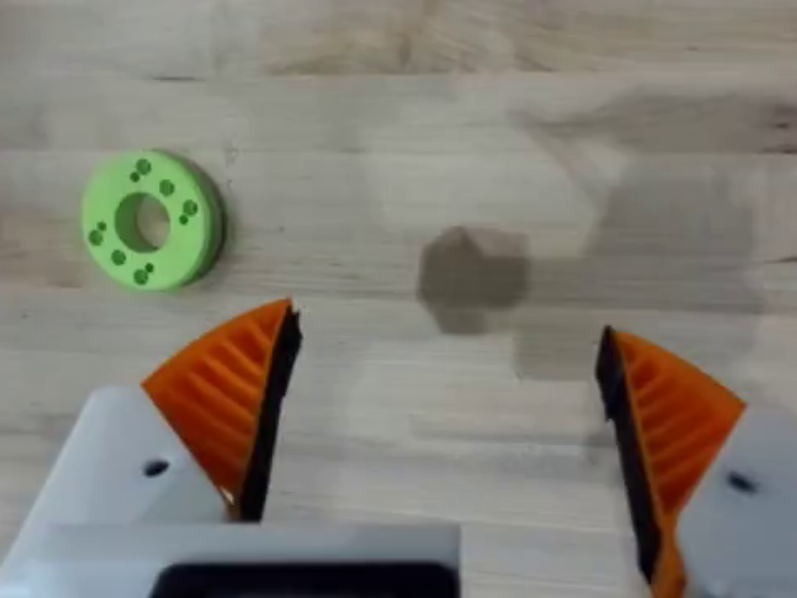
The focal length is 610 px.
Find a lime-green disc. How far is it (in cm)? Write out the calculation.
Position in the image: (143, 175)
Edge pixels: (82, 220), (221, 220)
Apparent size = 221 - 82 = 139 px
True size ≈ 9.0 cm
Depth = focal length × true size / apparent size = 610 × 9.0 / 139 = 39.5 cm
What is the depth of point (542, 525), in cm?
40.5
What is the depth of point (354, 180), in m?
0.378
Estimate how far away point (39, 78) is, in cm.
39.5
